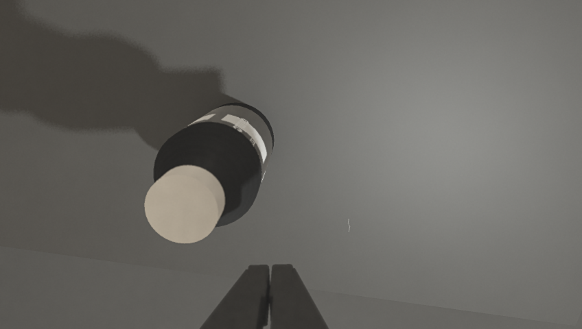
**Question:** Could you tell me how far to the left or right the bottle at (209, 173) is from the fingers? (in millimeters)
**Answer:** left by 28

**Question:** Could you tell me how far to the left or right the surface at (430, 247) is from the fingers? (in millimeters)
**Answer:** right by 114

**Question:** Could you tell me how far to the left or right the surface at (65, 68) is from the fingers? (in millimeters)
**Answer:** left by 152

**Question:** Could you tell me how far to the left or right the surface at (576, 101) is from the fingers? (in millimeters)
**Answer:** right by 200

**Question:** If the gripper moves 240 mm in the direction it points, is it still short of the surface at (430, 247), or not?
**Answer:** No.

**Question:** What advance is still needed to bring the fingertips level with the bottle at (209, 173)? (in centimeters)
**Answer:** 3.9

